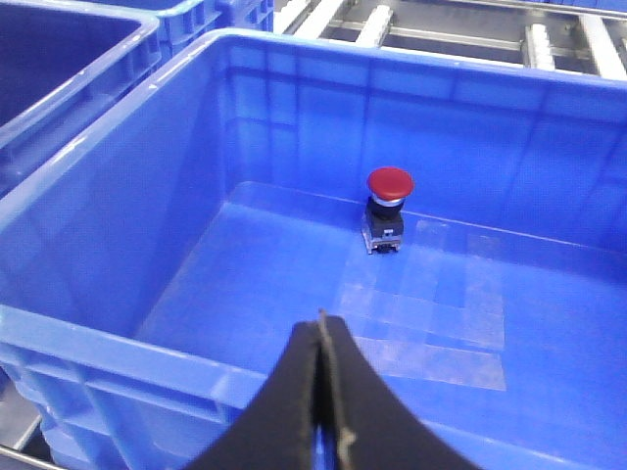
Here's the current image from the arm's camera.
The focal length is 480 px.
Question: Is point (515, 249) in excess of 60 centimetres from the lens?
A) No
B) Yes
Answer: A

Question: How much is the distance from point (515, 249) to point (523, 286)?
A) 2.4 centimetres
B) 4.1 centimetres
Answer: B

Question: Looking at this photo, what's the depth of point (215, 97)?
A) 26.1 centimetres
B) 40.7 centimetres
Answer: B

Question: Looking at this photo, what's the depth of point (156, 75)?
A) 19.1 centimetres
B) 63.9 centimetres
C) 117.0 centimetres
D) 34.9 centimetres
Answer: D

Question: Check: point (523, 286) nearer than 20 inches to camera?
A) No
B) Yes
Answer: B

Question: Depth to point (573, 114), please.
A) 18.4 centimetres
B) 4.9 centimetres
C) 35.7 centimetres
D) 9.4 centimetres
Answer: C

